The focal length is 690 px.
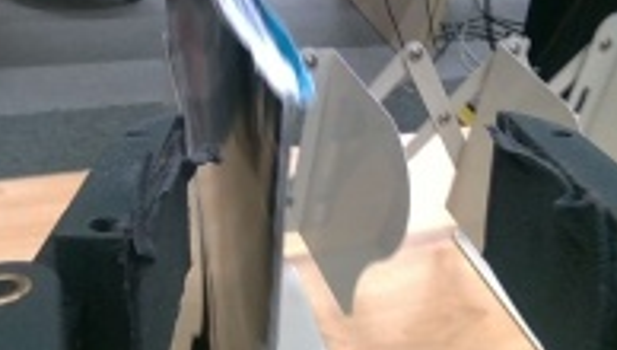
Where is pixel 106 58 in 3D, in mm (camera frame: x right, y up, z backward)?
(-538, 309, -1786)

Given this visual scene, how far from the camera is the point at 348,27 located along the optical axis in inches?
82.38

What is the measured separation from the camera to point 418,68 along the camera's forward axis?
408 mm

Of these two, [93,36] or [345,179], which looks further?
[93,36]

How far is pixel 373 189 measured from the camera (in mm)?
351

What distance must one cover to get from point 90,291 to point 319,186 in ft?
1.12

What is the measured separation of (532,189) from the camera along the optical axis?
0.300 ft

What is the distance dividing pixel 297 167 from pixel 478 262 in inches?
6.07

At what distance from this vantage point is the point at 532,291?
3.66 inches

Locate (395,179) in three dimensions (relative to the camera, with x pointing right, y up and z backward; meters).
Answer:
(0.041, -0.002, -0.329)

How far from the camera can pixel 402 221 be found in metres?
0.33

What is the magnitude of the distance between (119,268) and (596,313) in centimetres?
5.2

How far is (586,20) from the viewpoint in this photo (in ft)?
5.33

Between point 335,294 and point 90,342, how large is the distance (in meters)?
0.35

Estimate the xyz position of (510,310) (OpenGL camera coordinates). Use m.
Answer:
(0.127, -0.085, -0.451)

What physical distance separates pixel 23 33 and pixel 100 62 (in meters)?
0.26

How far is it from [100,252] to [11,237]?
407mm

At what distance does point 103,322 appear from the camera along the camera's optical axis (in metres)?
0.07

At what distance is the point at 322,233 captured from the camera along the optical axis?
0.42 metres
